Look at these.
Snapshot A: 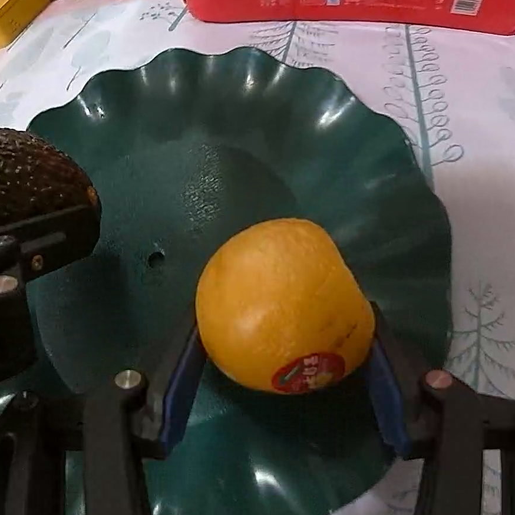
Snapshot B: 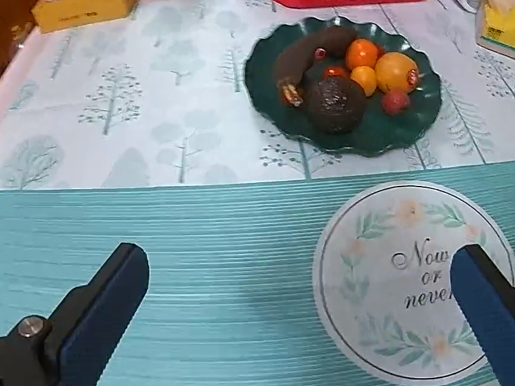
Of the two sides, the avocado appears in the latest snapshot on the right.
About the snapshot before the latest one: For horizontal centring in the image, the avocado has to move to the right.
